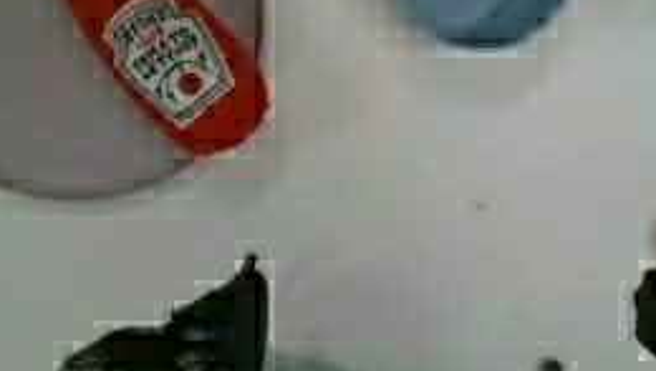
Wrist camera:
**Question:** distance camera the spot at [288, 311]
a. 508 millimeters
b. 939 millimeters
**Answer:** a

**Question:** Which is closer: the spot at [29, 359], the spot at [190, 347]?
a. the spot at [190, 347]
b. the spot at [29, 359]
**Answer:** a

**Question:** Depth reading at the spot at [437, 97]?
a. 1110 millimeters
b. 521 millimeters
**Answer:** b

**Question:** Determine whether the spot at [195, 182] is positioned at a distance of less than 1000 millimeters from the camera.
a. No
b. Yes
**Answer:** b

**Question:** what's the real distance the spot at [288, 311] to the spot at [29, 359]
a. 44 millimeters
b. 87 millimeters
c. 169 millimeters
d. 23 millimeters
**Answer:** c

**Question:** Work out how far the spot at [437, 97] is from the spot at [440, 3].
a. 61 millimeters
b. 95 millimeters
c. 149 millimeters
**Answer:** a

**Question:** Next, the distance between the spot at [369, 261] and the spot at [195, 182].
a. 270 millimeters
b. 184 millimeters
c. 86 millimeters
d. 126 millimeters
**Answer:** d

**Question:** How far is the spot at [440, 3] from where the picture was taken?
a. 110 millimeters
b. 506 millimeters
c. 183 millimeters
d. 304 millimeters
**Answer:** b

